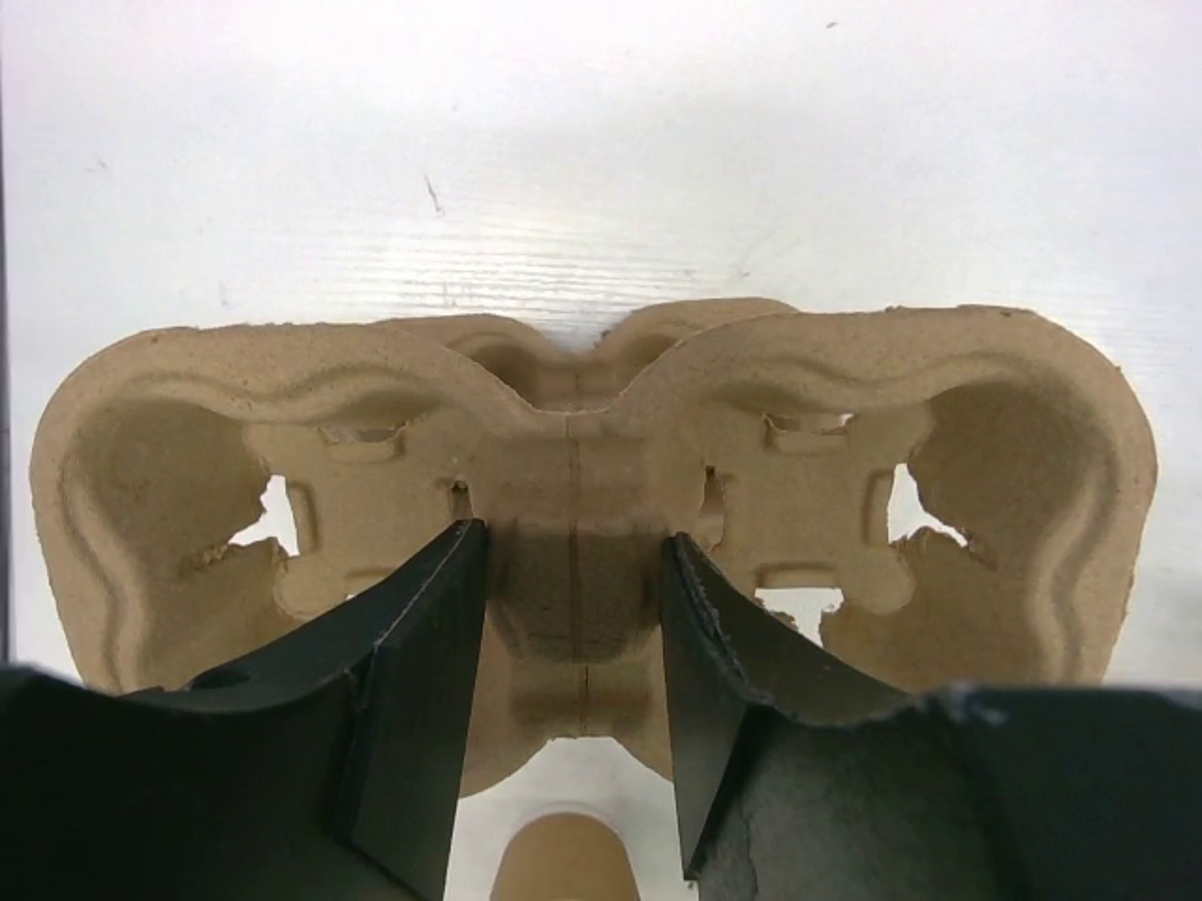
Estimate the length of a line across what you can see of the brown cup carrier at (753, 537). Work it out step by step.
True size: about 20.5 cm
Edges: (50, 574), (1143, 517)
Apparent size = sqrt((1143 - 50)^2 + (574 - 517)^2) = 1094 px
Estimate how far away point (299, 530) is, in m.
0.177
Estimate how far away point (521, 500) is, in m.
0.138
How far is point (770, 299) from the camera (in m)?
0.354
